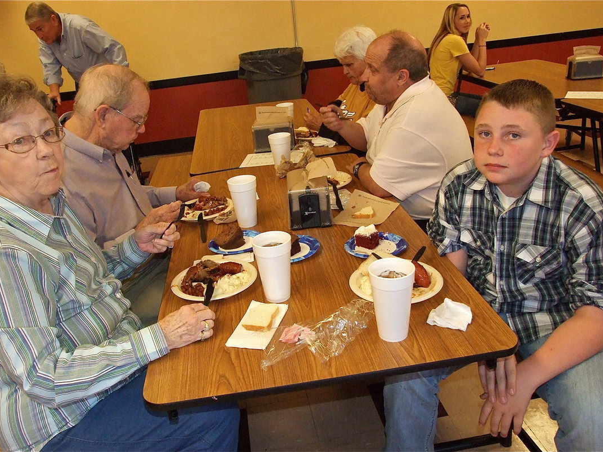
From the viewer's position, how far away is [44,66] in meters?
5.20

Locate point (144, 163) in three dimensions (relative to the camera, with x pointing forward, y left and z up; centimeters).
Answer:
(649, 203, 81)

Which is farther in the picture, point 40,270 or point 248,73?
point 248,73

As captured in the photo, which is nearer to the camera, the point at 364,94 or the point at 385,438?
the point at 385,438

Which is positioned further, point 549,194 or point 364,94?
point 364,94

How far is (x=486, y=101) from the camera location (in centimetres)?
160

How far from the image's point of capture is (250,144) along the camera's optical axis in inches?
128

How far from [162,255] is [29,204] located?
99cm

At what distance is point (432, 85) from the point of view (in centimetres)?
238

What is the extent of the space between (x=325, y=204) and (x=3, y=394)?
1160 mm

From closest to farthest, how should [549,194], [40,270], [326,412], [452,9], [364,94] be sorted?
[40,270], [549,194], [326,412], [364,94], [452,9]

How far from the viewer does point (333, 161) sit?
269cm

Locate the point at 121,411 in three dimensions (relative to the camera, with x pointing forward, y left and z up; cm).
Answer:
(141, 51, -52)

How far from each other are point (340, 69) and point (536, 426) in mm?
5268

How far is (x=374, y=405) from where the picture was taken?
224 cm

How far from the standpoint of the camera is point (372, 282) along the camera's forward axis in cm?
117

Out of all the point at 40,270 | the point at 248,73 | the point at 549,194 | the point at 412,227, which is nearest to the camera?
the point at 40,270

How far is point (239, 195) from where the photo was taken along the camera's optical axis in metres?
1.90

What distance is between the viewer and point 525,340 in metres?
1.62

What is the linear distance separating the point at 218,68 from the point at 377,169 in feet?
15.4

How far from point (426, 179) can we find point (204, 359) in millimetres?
1429

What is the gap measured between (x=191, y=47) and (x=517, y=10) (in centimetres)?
422

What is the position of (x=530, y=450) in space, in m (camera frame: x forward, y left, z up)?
(1.77, -0.80, -0.79)
